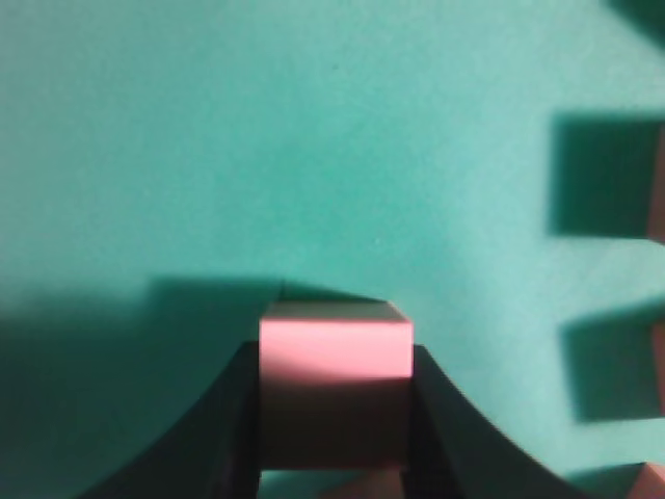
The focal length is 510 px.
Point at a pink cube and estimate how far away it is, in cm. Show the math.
Location: (336, 359)
Edges: (261, 385), (409, 385)
Apparent size = 409 - 261 = 148 px
Real size ≈ 2.9 cm
Distance = focal length · real size / apparent size = 510 · 2.9 / 148 = 10.0 cm
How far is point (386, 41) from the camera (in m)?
0.118
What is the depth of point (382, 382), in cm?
10.1
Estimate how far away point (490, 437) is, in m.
0.080
